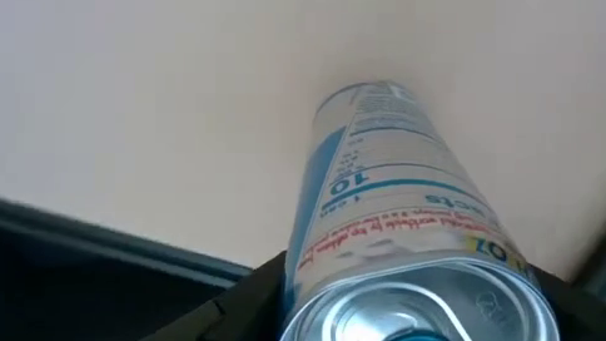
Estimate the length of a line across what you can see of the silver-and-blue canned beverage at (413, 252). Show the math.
Real size ≈ 4.5 cm
Opposite edges: (288, 252), (518, 252)
Apparent size = 518 − 288 = 230 px
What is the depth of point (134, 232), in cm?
21.2
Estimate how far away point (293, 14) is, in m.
0.171
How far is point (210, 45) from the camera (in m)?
0.177
